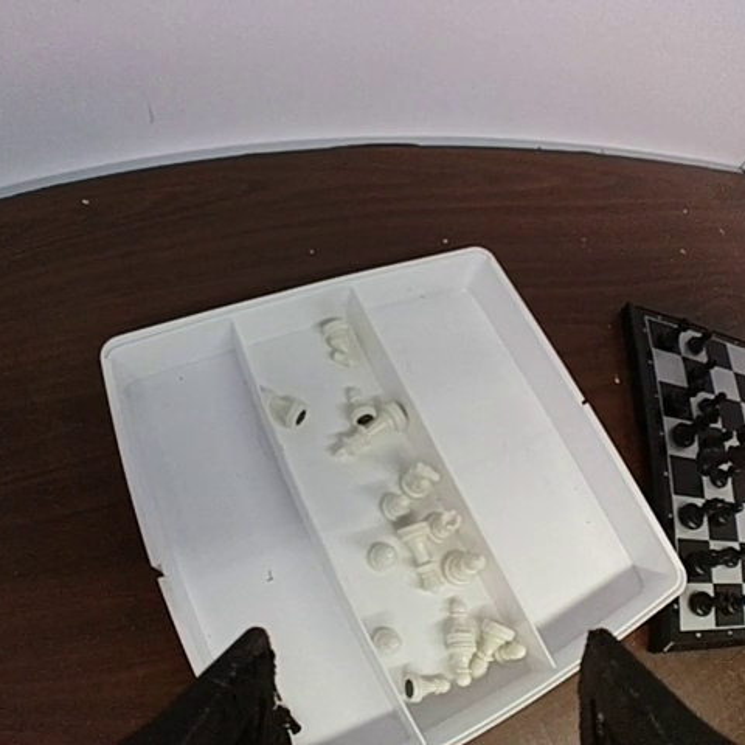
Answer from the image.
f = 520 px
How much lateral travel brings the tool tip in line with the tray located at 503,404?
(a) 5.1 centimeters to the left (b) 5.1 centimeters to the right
b
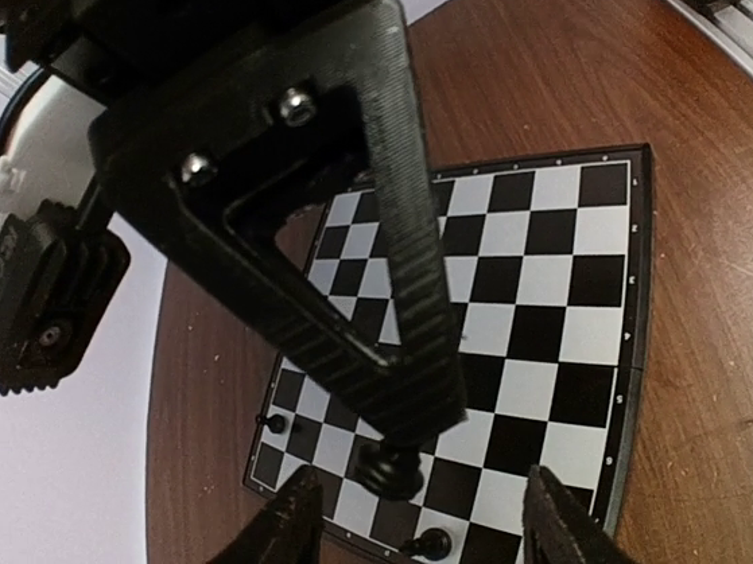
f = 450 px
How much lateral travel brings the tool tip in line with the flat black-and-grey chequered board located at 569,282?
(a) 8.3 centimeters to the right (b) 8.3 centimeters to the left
a
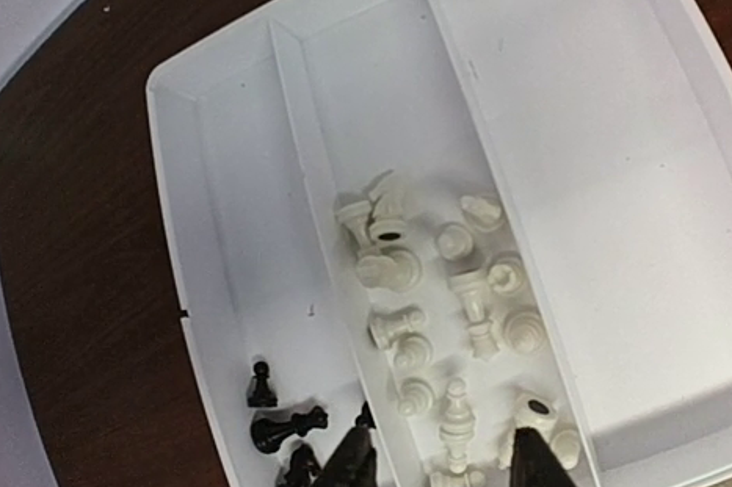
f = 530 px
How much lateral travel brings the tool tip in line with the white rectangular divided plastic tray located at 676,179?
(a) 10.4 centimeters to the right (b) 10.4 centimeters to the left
a
